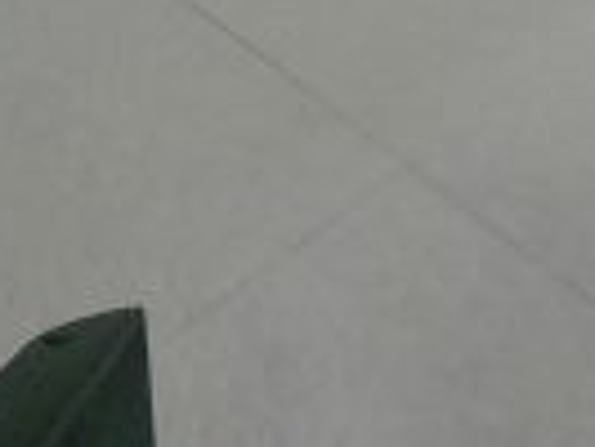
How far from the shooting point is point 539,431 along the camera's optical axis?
0.457 feet

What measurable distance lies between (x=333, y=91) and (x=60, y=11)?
0.064 m

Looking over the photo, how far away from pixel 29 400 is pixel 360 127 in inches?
4.50

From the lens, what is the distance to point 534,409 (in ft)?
0.465

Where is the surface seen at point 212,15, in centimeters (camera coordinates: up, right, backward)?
(4.3, -1.7, -20.9)

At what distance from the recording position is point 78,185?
0.181 m

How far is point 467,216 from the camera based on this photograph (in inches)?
6.59

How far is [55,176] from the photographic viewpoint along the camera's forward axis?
0.600 ft

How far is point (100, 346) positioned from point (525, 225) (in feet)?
0.313

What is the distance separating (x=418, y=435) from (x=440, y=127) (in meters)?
0.065

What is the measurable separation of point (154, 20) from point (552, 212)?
9.4 cm

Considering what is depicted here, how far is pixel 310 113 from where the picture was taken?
18.7 cm

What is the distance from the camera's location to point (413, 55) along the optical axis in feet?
0.642

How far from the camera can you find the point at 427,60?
0.195 metres

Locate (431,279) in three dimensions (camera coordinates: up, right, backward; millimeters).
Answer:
(-9, 22, -159)

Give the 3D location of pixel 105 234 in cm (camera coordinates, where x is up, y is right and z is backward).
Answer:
(-0.2, -3.3, -17.2)

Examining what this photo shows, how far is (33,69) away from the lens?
20.2 cm
